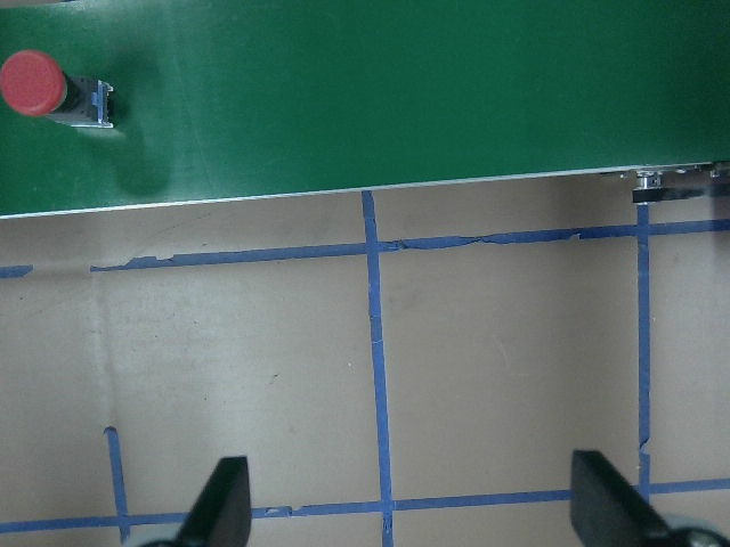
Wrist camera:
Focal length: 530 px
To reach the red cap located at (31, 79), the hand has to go left.
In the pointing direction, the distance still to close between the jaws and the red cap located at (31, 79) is 0.163 metres.
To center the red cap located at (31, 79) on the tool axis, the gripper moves 0.210 metres left and 0.158 metres up.
